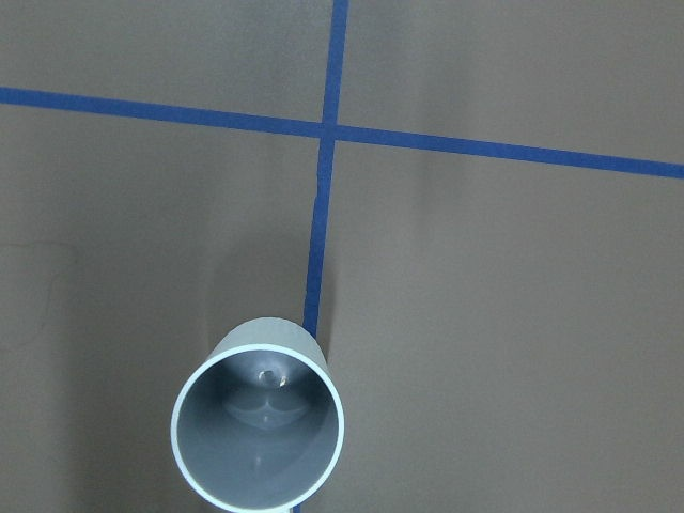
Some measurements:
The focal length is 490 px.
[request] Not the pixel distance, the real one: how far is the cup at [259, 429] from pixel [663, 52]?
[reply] Around 38.4 cm.
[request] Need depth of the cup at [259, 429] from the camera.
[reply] 32.3 cm or so.
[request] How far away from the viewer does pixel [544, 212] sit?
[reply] 34.7 cm from the camera.
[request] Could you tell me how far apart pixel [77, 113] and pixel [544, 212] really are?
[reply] It comes to 31.7 cm.
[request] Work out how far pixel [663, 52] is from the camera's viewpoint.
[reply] Depth: 35.0 cm.
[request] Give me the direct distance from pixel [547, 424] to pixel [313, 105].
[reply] 27.8 cm or so.
